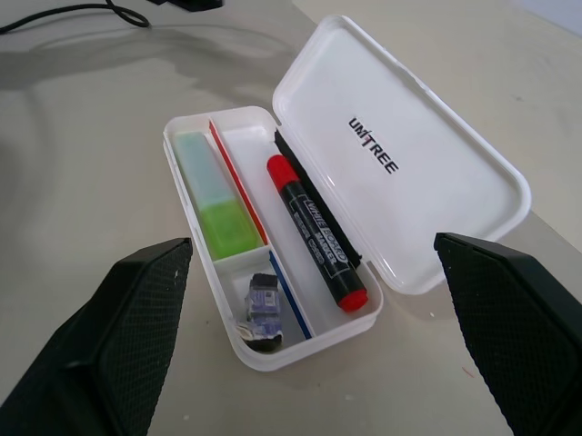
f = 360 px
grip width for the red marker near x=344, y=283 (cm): 1.7
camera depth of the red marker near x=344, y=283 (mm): 202
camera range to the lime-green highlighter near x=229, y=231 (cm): 22.8
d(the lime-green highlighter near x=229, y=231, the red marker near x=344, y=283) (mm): 79
